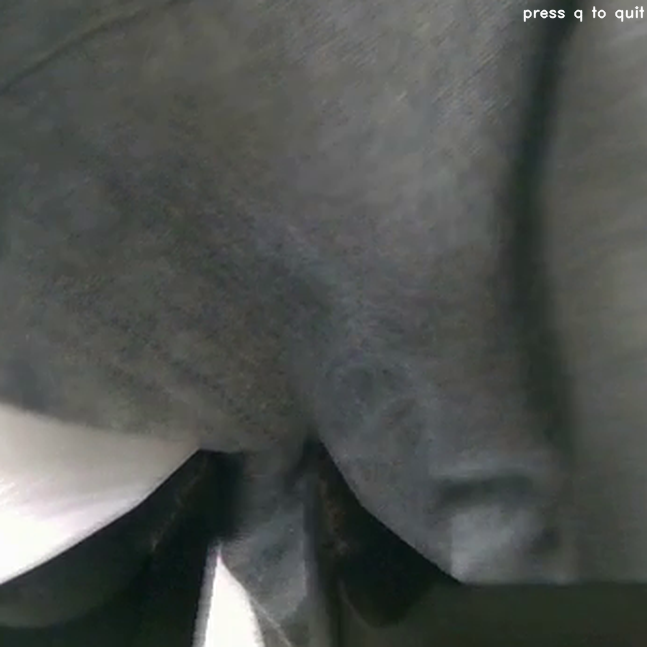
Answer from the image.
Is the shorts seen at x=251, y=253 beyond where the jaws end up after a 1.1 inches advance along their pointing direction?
nope
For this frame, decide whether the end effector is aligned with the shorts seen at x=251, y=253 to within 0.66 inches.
nope
